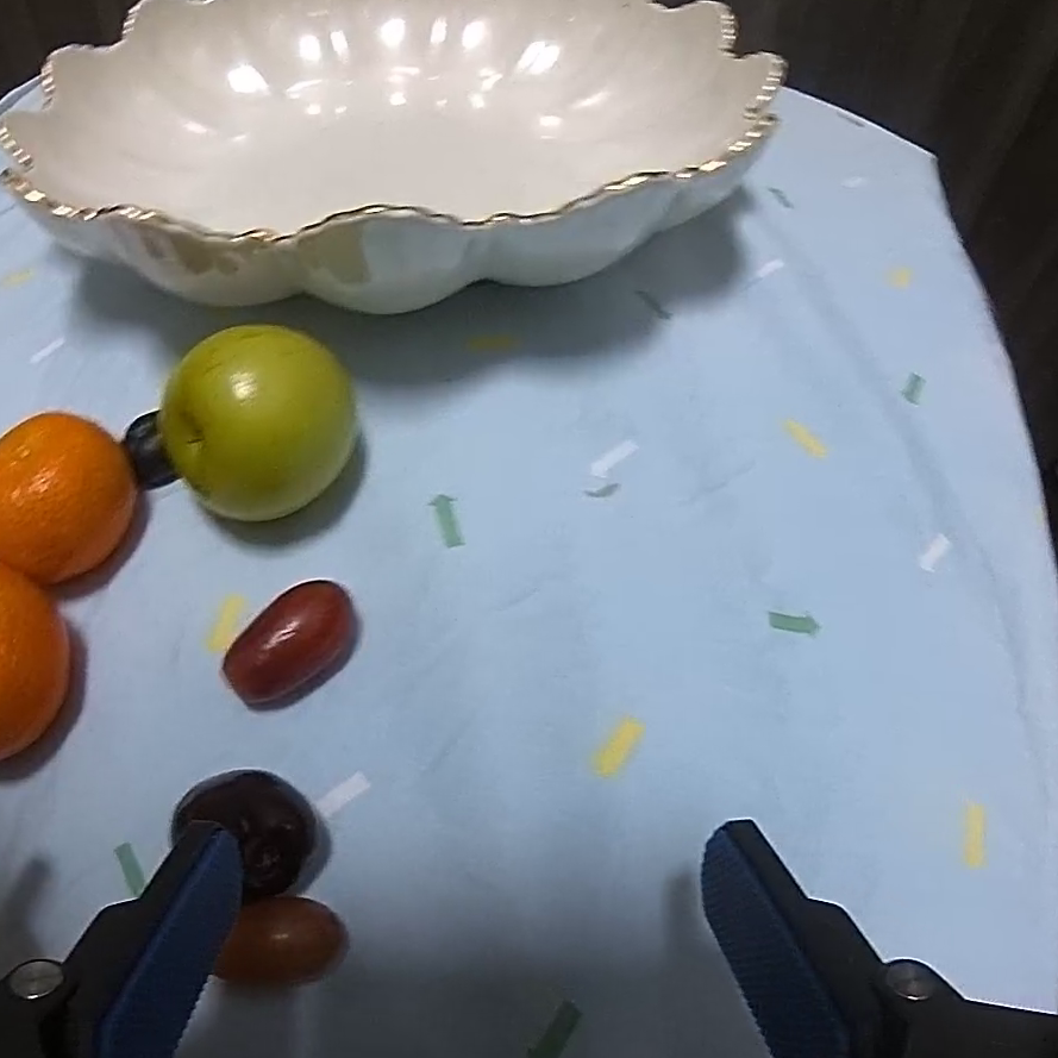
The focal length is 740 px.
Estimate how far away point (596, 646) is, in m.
0.168
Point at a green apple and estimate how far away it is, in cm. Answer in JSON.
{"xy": [261, 406], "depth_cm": 15.1}
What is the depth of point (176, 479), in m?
0.188
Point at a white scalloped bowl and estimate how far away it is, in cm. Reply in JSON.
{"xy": [393, 127], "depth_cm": 26.4}
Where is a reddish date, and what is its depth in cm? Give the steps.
Pixel: (300, 637)
Opposite edges: (238, 695), (347, 595)
Apparent size = sqrt((347 - 238)^2 + (695 - 595)^2) = 148 px
Physical size: about 3.2 cm
Depth = focal length * physical size / apparent size = 740 * 3.2 / 148 = 16.0 cm
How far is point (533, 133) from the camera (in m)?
0.260
